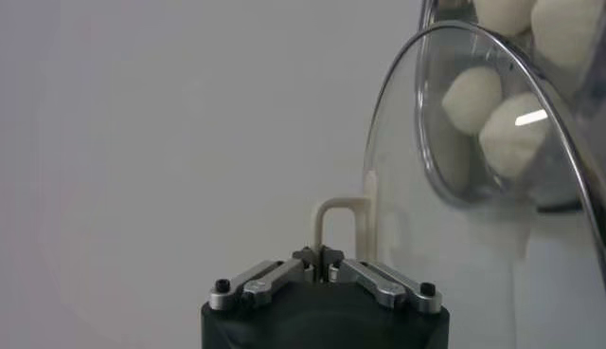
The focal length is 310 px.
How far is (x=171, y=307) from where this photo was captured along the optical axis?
0.589 meters

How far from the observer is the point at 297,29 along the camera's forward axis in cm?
59.1

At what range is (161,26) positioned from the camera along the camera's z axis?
1.988ft

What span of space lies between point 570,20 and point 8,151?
840 mm

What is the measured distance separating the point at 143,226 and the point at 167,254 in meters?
0.070

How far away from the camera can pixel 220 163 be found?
1.985 ft

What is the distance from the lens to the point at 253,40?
0.595m

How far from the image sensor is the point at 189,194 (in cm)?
60.3

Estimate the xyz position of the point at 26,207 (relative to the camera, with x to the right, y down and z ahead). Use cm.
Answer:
(-52.4, 5.9, 58.2)

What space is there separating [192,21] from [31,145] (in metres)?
0.392

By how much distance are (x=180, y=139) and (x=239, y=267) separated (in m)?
0.268

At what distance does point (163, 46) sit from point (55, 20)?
0.215 meters

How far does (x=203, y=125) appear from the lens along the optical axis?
59.8 cm

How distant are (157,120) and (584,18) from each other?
612 millimetres

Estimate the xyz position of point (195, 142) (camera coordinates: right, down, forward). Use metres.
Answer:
(-0.209, -0.063, 0.597)

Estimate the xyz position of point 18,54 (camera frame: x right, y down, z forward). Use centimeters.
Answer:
(-55.3, -23.4, 59.7)

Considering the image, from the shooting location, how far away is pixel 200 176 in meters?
0.605

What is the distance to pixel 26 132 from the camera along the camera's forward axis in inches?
23.44
